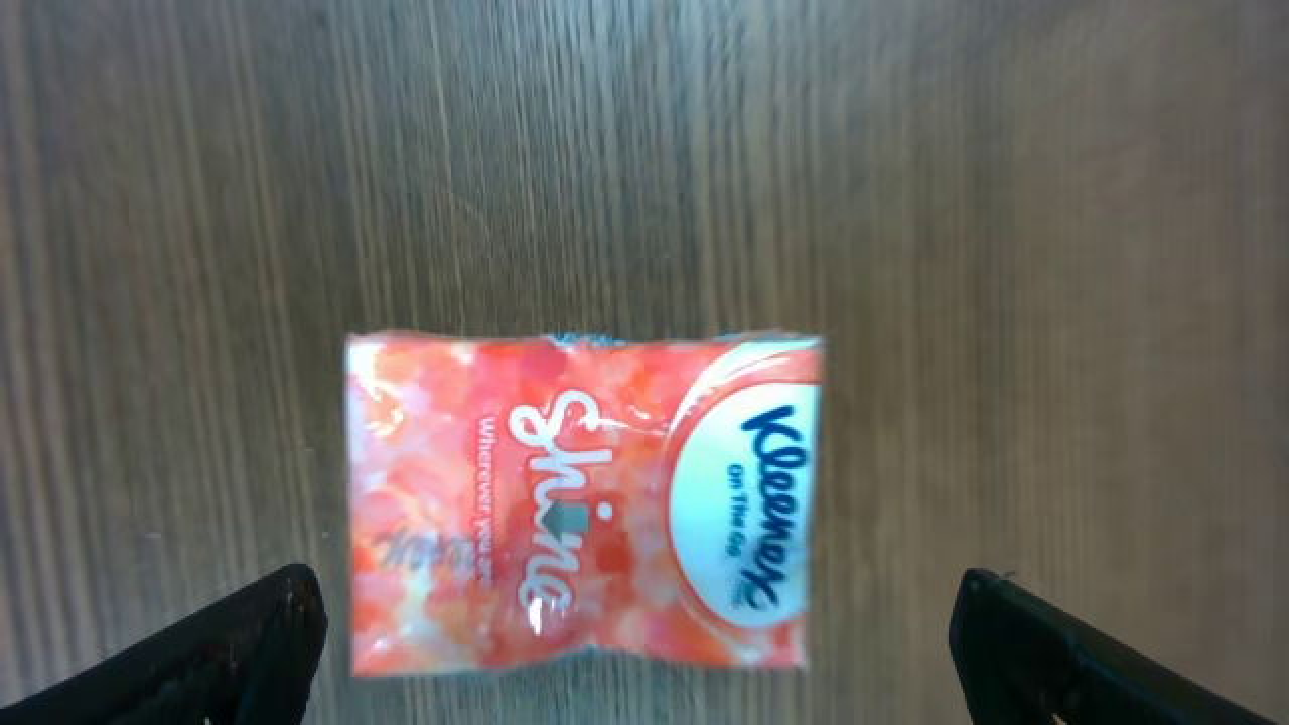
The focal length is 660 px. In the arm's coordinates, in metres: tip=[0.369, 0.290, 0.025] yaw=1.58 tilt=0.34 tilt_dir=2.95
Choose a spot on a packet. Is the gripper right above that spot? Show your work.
Packet: at (585, 472)
Spot straight below the gripper: (637, 600)
Offset right in the image ~ -0.008 m
Offset up in the image ~ 0.019 m
Image right, in the arm's axes = (cos(yaw), sin(yaw)) = (cos(1.58), sin(1.58)) = (-0.009, 1.000)
Image up, in the arm's axes = (-sin(yaw), cos(yaw)) = (-1.000, -0.009)
Move = offset right * image right + offset up * image up = -0.008 * (-0.009, 1.000) + 0.019 * (-1.000, -0.009) = (-0.019, -0.008) m
Goal = tip + move = (0.369, 0.290) + (-0.019, -0.008) = (0.350, 0.282) m
Length of the move = sqrt((-0.019)**2 + (-0.008)**2) = 0.021 m
Lined up (within 0.02 m)? 0.021 >= 0.02, so no
